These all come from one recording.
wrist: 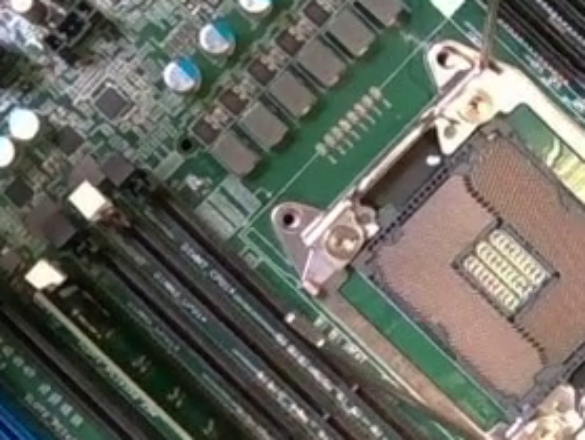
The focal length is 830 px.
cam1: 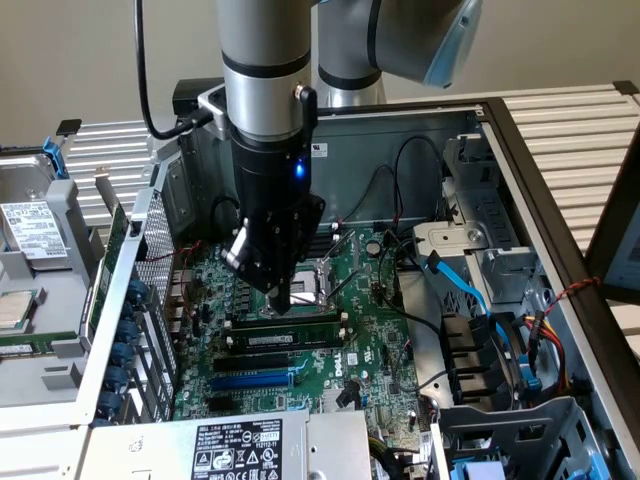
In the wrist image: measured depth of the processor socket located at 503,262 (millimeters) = 217
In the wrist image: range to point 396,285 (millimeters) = 215
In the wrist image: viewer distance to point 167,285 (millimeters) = 213
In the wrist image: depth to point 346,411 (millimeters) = 218
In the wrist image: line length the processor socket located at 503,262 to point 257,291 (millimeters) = 62
